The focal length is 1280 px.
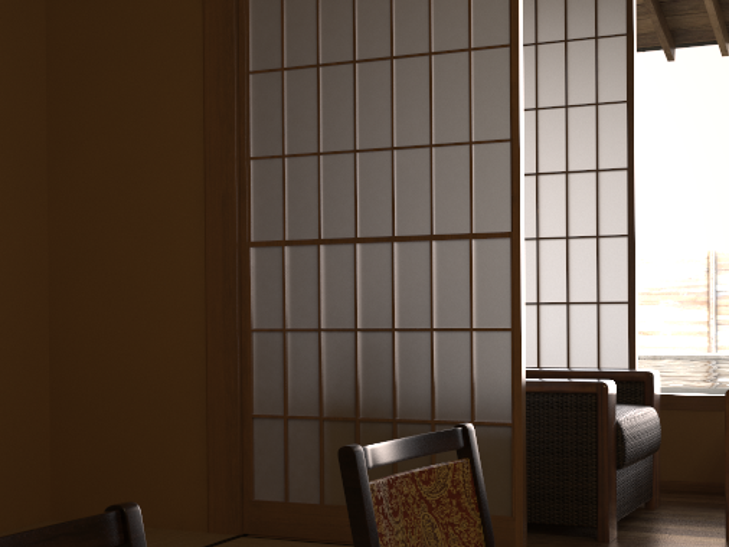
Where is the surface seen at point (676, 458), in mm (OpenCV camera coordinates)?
(1309, 780, 5415)

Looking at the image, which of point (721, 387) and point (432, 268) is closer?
point (432, 268)

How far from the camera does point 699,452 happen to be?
17.6 feet

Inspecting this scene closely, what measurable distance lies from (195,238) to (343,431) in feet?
10.2

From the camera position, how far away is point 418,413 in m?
7.15

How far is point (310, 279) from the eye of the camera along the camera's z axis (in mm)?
7993

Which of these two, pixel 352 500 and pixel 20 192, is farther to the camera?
pixel 20 192

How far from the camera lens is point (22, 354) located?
4.55 m

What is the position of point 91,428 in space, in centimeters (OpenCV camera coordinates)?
(-100, 56, 460)

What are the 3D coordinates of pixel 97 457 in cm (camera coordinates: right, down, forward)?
(-97, 67, 459)

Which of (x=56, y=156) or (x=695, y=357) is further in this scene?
(x=695, y=357)

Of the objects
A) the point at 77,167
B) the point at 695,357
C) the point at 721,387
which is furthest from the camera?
the point at 695,357

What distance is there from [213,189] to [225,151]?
13cm

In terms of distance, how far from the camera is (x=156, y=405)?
14.7 feet

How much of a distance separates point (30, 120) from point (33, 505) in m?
1.41

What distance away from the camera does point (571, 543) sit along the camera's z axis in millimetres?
4179

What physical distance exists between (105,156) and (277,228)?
370cm

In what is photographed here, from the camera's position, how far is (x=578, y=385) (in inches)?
167

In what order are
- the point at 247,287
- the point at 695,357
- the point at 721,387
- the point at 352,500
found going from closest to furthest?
the point at 352,500
the point at 247,287
the point at 721,387
the point at 695,357

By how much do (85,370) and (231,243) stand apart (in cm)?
76

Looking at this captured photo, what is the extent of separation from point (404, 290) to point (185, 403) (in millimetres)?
3473

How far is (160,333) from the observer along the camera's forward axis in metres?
4.49

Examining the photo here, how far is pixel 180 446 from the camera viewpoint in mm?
4443
